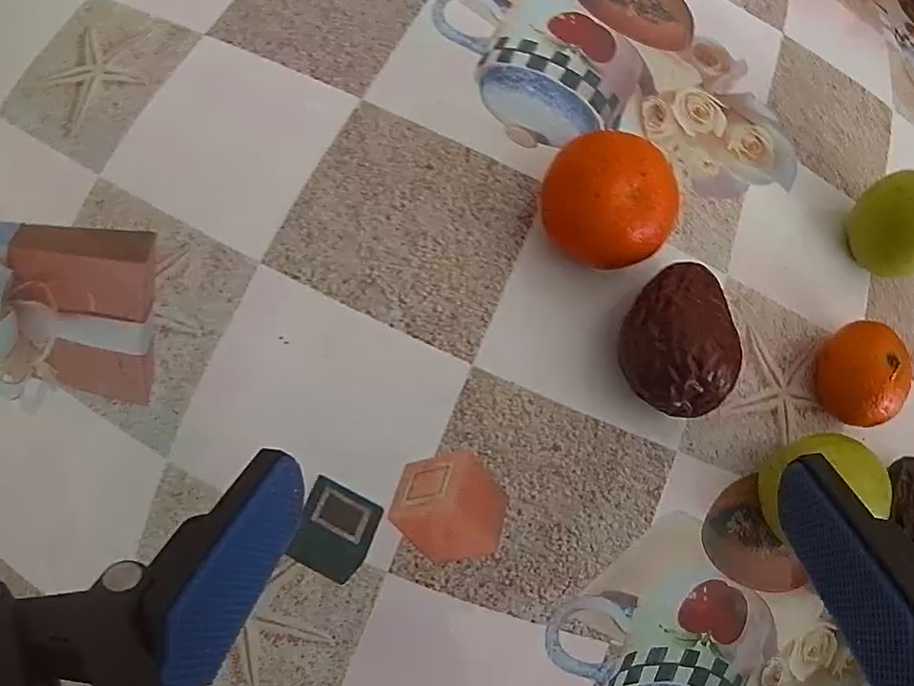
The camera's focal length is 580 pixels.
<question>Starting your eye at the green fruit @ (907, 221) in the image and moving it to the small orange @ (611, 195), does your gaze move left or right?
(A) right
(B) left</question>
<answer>B</answer>
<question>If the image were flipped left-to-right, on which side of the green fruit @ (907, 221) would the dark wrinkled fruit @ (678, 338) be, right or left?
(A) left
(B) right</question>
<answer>B</answer>
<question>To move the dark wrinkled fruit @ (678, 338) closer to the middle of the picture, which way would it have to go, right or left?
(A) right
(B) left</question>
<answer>B</answer>
